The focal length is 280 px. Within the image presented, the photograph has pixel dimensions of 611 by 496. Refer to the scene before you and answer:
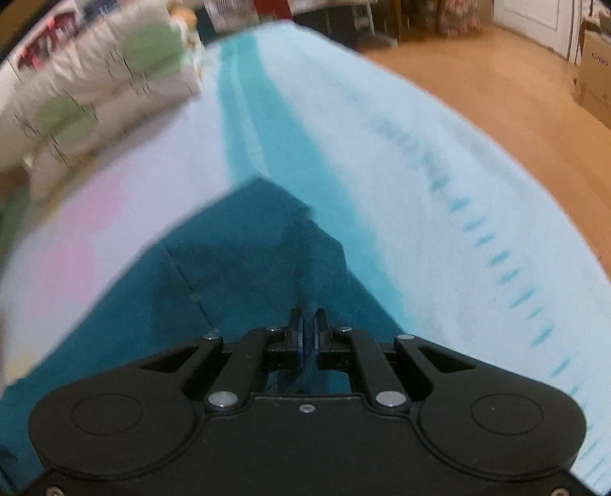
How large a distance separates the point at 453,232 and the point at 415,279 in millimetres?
51

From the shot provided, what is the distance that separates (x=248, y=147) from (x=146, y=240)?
0.17 meters

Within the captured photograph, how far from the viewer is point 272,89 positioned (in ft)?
1.29

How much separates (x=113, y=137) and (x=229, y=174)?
0.41 metres

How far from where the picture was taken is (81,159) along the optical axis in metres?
0.47

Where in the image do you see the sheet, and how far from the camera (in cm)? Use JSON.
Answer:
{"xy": [382, 160], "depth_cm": 25.3}

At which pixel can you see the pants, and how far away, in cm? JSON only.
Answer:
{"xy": [237, 260], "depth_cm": 19.6}

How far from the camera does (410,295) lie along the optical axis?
0.18 meters

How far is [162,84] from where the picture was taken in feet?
1.39

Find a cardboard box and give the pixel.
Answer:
(591,76)

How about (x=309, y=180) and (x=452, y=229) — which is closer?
(x=452, y=229)

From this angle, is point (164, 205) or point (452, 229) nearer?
point (452, 229)

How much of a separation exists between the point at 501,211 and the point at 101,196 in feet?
1.81

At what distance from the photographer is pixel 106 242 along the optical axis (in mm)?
313

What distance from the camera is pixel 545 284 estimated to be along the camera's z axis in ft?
0.51

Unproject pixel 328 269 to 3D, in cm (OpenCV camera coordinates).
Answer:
(1.1, 0.7, 18.3)

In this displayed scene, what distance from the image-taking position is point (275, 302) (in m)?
0.17

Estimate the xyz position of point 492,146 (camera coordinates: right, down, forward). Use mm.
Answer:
(184, -113, 232)

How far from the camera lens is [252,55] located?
0.52 m
